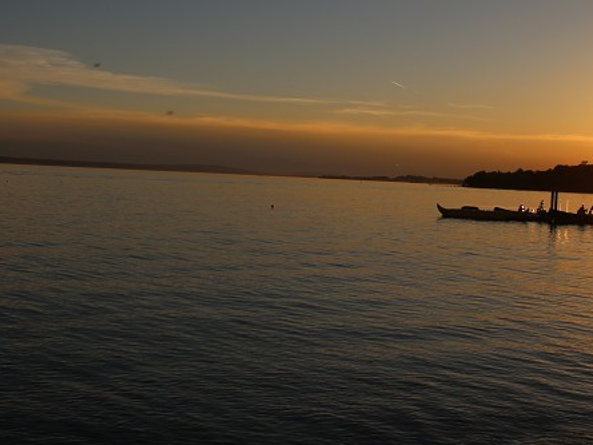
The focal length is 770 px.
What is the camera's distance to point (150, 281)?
31.7 m

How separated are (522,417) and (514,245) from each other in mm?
49788

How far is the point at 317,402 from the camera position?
50.2ft

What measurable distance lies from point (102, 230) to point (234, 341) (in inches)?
1448

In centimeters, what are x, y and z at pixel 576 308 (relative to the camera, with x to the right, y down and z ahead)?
(1072, 326, 2936)

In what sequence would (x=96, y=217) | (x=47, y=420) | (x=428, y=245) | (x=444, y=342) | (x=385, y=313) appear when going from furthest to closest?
1. (x=96, y=217)
2. (x=428, y=245)
3. (x=385, y=313)
4. (x=444, y=342)
5. (x=47, y=420)

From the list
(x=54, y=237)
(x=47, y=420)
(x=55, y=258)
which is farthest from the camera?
(x=54, y=237)

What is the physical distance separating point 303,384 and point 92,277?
17.8 meters

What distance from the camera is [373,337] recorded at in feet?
72.8

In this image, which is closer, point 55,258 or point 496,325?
point 496,325

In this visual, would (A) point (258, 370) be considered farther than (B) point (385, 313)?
No

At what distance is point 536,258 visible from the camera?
169ft

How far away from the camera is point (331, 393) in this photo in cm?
1602

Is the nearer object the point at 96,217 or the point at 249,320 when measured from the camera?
the point at 249,320

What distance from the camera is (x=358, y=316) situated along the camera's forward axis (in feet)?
84.3

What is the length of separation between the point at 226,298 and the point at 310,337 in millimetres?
6865

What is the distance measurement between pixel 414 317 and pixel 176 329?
26.8 feet

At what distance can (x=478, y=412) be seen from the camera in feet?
49.0

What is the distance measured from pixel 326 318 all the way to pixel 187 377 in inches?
338

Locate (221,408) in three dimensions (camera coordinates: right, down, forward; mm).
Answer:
(-1387, 3445, 14756)

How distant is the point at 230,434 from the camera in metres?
13.3

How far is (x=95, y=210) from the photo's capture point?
3089 inches

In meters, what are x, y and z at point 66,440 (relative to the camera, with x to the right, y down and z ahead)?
(-3.67, 3.47, 12.84)
